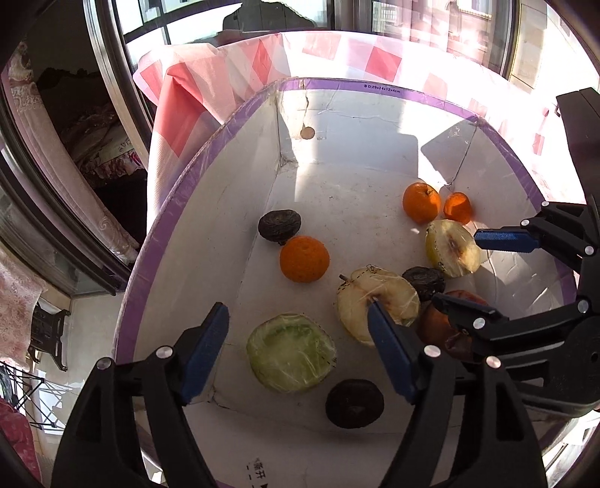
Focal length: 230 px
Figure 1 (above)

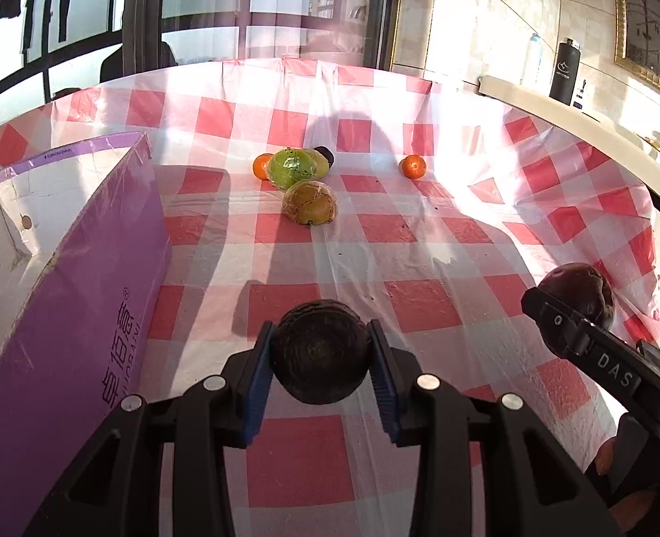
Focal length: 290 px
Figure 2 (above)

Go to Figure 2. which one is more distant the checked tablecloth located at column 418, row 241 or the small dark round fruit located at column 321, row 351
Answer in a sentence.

Between the small dark round fruit located at column 321, row 351 and the checked tablecloth located at column 418, row 241, the one that lies farther from the camera is the checked tablecloth.

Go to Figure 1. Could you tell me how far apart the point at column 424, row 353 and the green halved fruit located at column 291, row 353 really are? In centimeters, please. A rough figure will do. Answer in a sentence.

The distance separating the point at column 424, row 353 and the green halved fruit located at column 291, row 353 is roughly 9 cm.

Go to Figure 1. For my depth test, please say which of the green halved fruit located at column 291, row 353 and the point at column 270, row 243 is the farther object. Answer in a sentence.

Between the green halved fruit located at column 291, row 353 and the point at column 270, row 243, the more distant from the lens is the point at column 270, row 243.

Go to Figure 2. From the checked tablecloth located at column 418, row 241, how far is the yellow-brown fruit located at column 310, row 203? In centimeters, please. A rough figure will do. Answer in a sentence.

The checked tablecloth located at column 418, row 241 and the yellow-brown fruit located at column 310, row 203 sit about 12 cm from each other.

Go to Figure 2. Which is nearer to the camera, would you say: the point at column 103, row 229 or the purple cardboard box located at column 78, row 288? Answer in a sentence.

Of the point at column 103, row 229 and the purple cardboard box located at column 78, row 288, the shallower in depth is the purple cardboard box located at column 78, row 288.

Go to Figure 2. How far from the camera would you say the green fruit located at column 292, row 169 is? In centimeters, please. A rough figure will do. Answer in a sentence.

Seen from the camera, the green fruit located at column 292, row 169 lies at a depth of 32 cm.

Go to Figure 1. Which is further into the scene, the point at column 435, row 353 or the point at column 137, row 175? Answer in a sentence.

Checking the point at column 435, row 353 against the point at column 137, row 175, the farther from the camera turns out to be the point at column 137, row 175.

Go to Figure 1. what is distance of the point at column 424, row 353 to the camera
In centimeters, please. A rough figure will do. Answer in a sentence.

The distance from the camera to the point at column 424, row 353 comes out to 7 cm.

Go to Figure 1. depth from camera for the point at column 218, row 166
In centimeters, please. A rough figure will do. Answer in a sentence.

The camera is separated from the point at column 218, row 166 by 15 cm.

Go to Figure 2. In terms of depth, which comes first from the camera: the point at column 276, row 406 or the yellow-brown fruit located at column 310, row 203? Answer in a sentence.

Of the point at column 276, row 406 and the yellow-brown fruit located at column 310, row 203, the one in front from the camera's view is the point at column 276, row 406.

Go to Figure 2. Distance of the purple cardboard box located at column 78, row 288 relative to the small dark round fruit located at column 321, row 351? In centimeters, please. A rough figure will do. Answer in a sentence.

As the crow flies, the small dark round fruit located at column 321, row 351 to the purple cardboard box located at column 78, row 288 is 10 cm.

